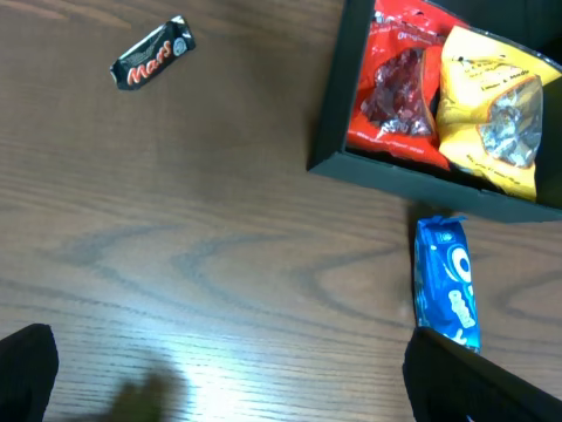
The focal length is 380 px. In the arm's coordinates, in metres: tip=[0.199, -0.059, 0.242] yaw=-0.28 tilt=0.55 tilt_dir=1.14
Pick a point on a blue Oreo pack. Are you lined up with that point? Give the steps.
Blue Oreo pack: at (444, 293)
Where the gripper would land: (201, 273)
Error right in the image ≈ 0.207 m
Error up in the image ≈ -0.014 m
Image right, in the arm's axes = (cos(yaw), sin(yaw)) = (cos(-0.28), sin(-0.28)) = (0.961, -0.276)
Image up, in the arm's axes = (-sin(yaw), cos(yaw)) = (0.276, 0.961)
Move = error right × image right + error up × image up = 0.207 × (0.961, -0.276) + (-0.014) × (0.276, 0.961) = (0.195, -0.071) m
Target = tip + move = (0.199, -0.059) + (0.195, -0.071) = (0.394, -0.130) m
Distance to move = √(0.195² + (-0.071)²) = 0.208 m
Lined up (within 0.02 m)? 0.208 ≥ 0.02, so no
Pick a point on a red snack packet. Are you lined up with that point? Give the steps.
Red snack packet: at (392, 122)
Where the gripper would land: (201, 273)
Error right in the image ≈ 0.161 m
Error up in the image ≈ 0.131 m
Image right, in the arm's axes = (cos(yaw), sin(yaw)) = (cos(-0.28), sin(-0.28)) = (0.961, -0.276)
Image up, in the arm's axes = (-sin(yaw), cos(yaw)) = (0.276, 0.961)
Move = error right × image right + error up × image up = 0.161 × (0.961, -0.276) + 0.131 × (0.276, 0.961) = (0.191, 0.081) m
Target = tip + move = (0.199, -0.059) + (0.191, 0.081) = (0.390, 0.022) m
Distance to move = √(0.191² + 0.081²) = 0.207 m
Lined up (within 0.02 m)? 0.207 ≥ 0.02, so no
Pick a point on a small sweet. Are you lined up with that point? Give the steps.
Small sweet: at (166, 45)
Where the gripper would land: (201, 273)
Error right in the image ≈ -0.034 m
Error up in the image ≈ 0.200 m
Image right, in the arm's axes = (cos(yaw), sin(yaw)) = (cos(-0.28), sin(-0.28)) = (0.961, -0.276)
Image up, in the arm's axes = (-sin(yaw), cos(yaw)) = (0.276, 0.961)
Move = error right × image right + error up × image up = -0.034 × (0.961, -0.276) + 0.200 × (0.276, 0.961) = (0.023, 0.202) m
Target = tip + move = (0.199, -0.059) + (0.023, 0.202) = (0.222, 0.143) m
Distance to move = √(0.023² + 0.202²) = 0.203 m
Lined up (within 0.02 m)? 0.203 ≥ 0.02, so no
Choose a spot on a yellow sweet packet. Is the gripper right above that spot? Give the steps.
Yellow sweet packet: at (497, 74)
Where the gripper would land: (201, 273)
Error right in the image ≈ 0.253 m
Error up in the image ≈ 0.175 m
Image right, in the arm's axes = (cos(yaw), sin(yaw)) = (cos(-0.28), sin(-0.28)) = (0.961, -0.276)
Image up, in the arm's axes = (-sin(yaw), cos(yaw)) = (0.276, 0.961)
Move = error right × image right + error up × image up = 0.253 × (0.961, -0.276) + 0.175 × (0.276, 0.961) = (0.291, 0.098) m
Target = tip + move = (0.199, -0.059) + (0.291, 0.098) = (0.490, 0.039) m
Distance to move = √(0.291² + 0.098²) = 0.307 m
Lined up (within 0.02 m)? 0.307 ≥ 0.02, so no
